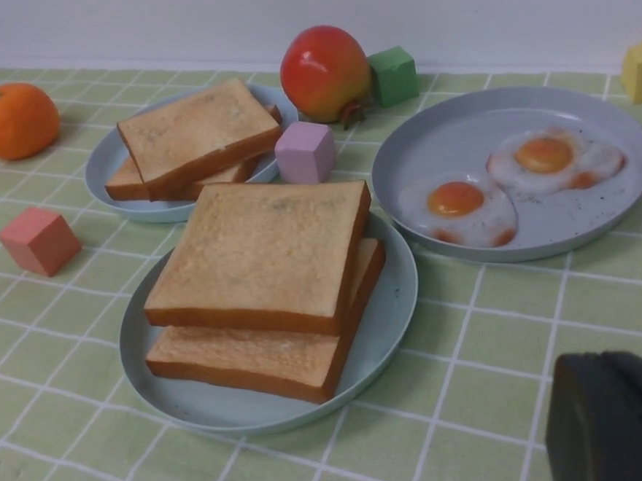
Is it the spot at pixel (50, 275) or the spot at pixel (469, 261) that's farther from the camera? spot at pixel (50, 275)
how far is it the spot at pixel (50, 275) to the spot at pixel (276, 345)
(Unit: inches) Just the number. 8.5
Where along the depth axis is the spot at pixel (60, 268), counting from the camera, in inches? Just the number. 19.8
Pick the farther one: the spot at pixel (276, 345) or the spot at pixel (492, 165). spot at pixel (492, 165)
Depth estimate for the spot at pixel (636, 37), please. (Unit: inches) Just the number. 20.5
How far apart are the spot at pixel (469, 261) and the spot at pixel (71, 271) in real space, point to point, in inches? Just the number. 11.5
